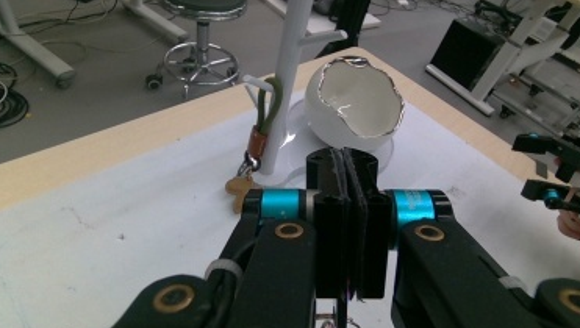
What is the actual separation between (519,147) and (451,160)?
116 millimetres

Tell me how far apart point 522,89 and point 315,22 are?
149.2cm

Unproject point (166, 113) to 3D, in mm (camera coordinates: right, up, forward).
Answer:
(-181, 75, 508)

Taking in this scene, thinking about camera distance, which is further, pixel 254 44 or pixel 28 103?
pixel 254 44

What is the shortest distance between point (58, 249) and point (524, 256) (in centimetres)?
53.5

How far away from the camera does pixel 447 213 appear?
82mm

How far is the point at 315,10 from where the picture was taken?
89.10 inches

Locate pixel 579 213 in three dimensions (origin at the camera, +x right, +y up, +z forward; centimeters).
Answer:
(29.8, -5.1, 33.2)

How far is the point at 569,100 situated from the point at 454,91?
812 mm

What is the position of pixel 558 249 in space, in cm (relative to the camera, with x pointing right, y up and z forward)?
(37.2, -11.8, 44.8)

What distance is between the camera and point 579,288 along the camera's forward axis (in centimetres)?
5.4

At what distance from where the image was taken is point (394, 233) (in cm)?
8.2

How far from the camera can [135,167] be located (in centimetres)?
40.5

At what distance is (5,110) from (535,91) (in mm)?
2860

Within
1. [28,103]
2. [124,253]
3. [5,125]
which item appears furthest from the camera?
[28,103]

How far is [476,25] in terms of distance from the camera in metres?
1.920

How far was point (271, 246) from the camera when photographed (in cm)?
6.8

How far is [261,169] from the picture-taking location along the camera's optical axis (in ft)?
1.361

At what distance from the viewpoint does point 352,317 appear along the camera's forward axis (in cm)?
33.1

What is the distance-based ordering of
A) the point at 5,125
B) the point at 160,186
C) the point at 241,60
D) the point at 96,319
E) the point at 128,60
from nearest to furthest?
1. the point at 96,319
2. the point at 160,186
3. the point at 5,125
4. the point at 128,60
5. the point at 241,60

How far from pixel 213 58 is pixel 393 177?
4.208 ft

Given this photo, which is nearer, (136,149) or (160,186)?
(160,186)

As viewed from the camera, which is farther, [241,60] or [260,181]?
[241,60]
